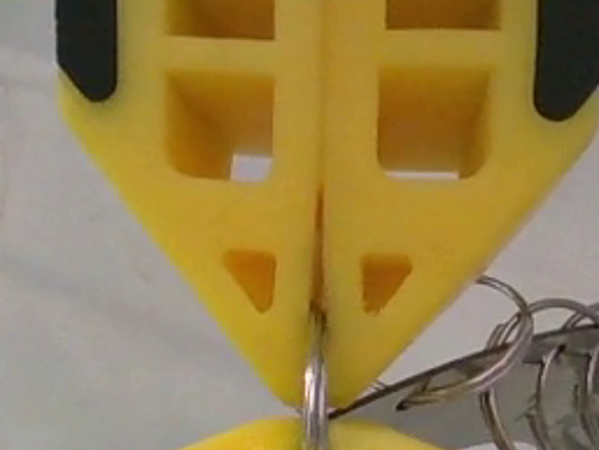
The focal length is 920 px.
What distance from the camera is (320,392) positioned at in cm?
8.6

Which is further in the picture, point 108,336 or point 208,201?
point 108,336

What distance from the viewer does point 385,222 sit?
0.278 ft

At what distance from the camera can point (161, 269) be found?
1.053 feet

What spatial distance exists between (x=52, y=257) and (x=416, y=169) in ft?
0.794

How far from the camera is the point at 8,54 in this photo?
385mm

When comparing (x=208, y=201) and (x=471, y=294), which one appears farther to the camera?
(x=471, y=294)

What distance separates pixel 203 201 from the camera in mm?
87

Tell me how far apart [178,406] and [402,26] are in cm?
21.9

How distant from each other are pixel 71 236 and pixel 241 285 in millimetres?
251

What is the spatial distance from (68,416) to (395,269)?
0.220 meters

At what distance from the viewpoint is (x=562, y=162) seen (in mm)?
83

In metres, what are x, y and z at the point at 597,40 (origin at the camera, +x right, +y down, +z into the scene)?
(0.027, -0.016, 0.080)

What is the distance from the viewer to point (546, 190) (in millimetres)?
84

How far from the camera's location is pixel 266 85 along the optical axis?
85mm

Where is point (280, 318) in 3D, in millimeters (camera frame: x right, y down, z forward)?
(-2, 9, 88)

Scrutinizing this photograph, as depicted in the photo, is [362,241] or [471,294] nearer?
[362,241]

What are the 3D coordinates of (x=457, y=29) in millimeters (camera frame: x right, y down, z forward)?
(16, -19, 89)

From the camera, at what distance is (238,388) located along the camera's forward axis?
0.967 feet

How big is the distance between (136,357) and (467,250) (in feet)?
0.748
